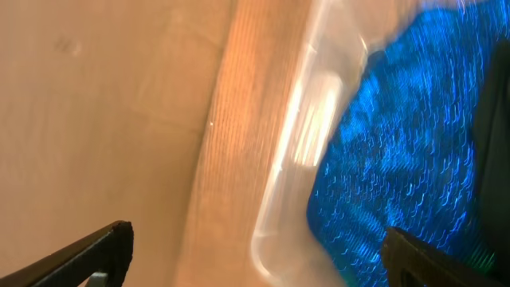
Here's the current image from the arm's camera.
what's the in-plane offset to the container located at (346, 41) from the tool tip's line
right: 0.08 m; up: 0.05 m

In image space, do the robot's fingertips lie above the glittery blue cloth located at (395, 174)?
no

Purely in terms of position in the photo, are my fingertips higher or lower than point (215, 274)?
higher

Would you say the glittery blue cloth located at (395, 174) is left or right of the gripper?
right

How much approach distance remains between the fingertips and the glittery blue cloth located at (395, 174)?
about 0.08 m

